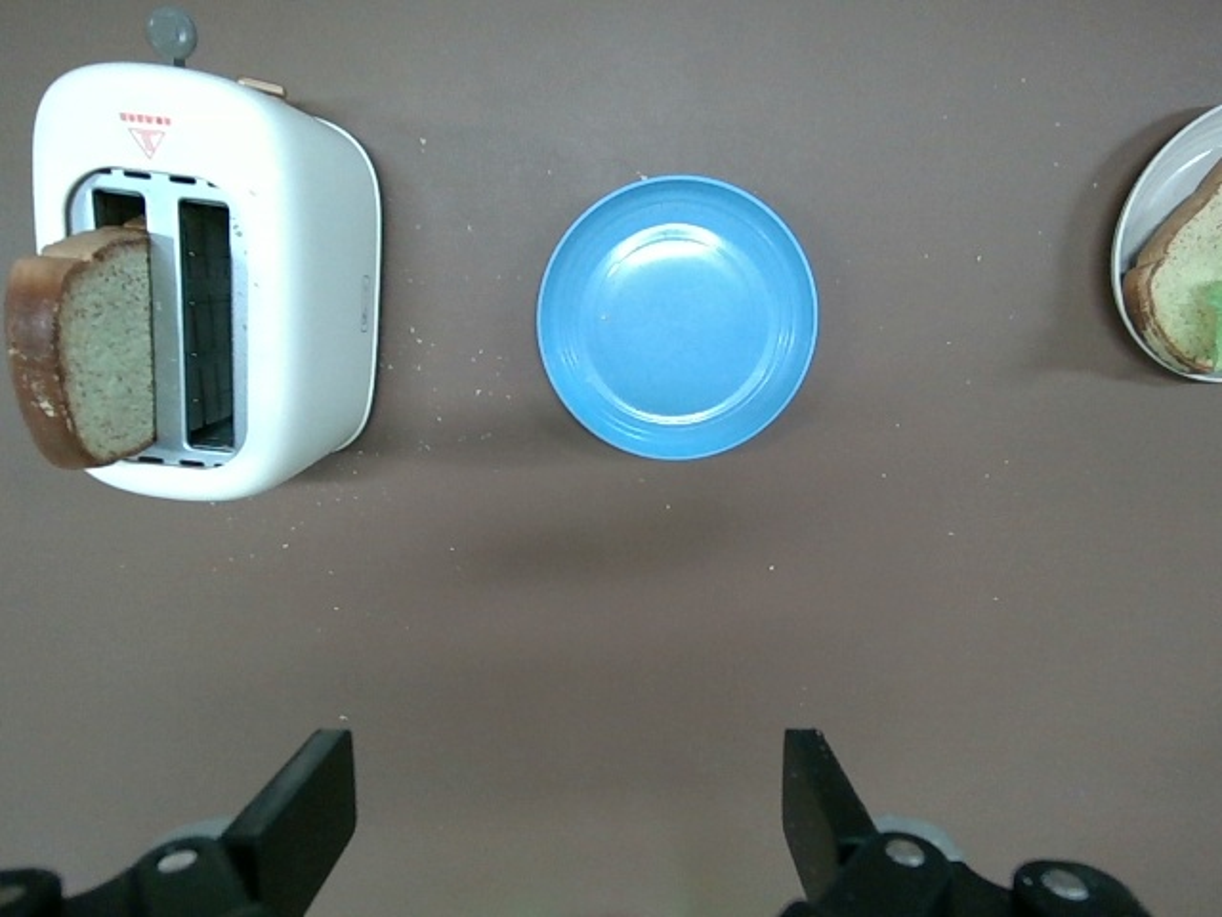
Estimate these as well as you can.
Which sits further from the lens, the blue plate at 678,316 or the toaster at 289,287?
The blue plate.
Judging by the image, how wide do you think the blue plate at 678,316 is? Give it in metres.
0.199 metres.
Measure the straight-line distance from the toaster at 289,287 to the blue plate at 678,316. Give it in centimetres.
26.7 centimetres.
